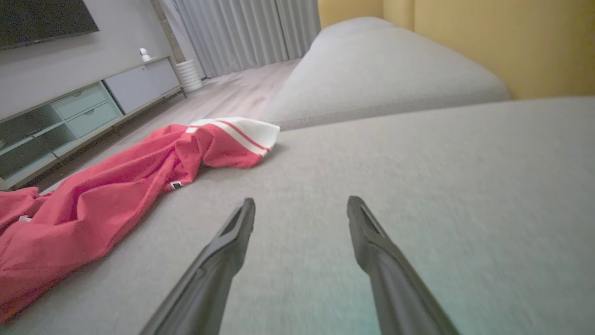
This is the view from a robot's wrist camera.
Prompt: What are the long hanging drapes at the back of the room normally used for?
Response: They are used to cover a window, blocking light and giving privacy.

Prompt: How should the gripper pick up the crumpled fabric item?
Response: Pinch a raised fold and lift gently.

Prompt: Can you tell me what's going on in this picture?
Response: A gripper's two dark fingers reach over a grey sofa where a crumpled red garment with white trim lies, with a low cabinet, a wall-mounted screen and grey curtains in the background.

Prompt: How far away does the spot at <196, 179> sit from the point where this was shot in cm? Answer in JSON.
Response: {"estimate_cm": 29}

